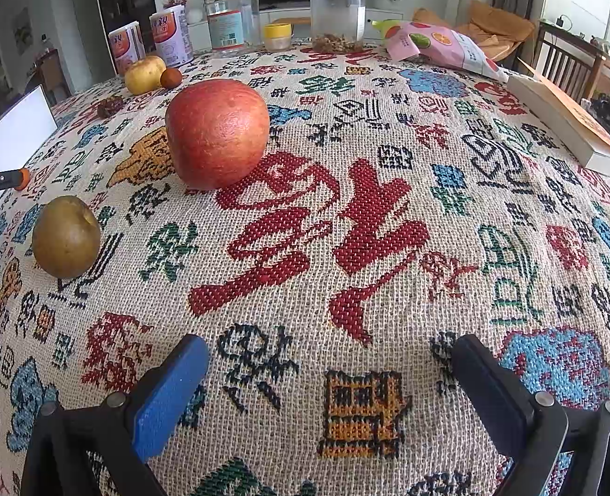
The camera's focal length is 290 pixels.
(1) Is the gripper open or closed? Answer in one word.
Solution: Open
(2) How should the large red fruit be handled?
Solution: Grip it gently around its sides so it doesn't bruise or roll away.
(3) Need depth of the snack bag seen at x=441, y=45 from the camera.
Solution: 30 centimetres
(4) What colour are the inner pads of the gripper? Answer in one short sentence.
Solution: The gripper's inner pads are blue.
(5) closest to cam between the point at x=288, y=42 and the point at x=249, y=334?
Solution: the point at x=249, y=334
